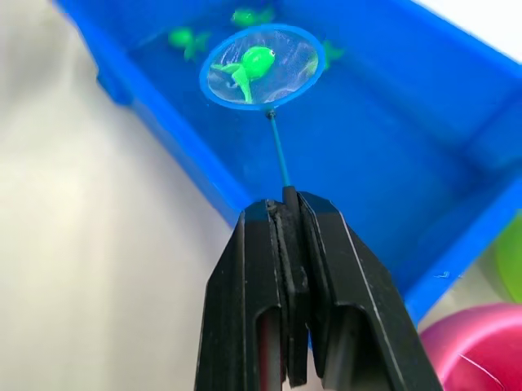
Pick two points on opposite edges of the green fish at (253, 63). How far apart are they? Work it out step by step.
True size ≈ 3.1 cm
Edge pixels: (235, 81), (269, 48)
Size in pixels = √((269 − 235)² + (81 − 48)²) = 47 px
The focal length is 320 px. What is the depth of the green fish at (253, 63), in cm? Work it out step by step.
Distance from the camera = focal length × true size / size in pixels = 320 × 3.1 / 47 = 21.1 cm
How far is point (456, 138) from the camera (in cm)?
23.3
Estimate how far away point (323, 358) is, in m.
0.064
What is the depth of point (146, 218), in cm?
24.0
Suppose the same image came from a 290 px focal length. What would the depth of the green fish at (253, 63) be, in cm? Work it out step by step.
Distance from the camera = focal length × true size / size in pixels = 290 × 3.1 / 47 = 19.1 cm
